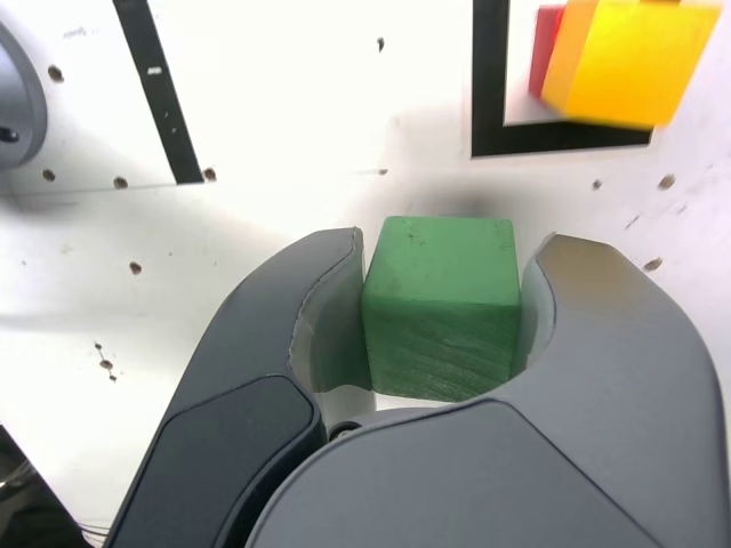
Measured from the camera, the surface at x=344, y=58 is 0.242 m away.
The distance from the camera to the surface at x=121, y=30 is 0.247 m.
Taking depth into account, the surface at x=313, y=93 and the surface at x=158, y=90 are 0.094 m apart.
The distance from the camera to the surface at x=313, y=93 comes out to 0.253 m.
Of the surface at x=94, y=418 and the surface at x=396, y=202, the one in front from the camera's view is the surface at x=396, y=202.
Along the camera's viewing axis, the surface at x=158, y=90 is 0.262 m out.
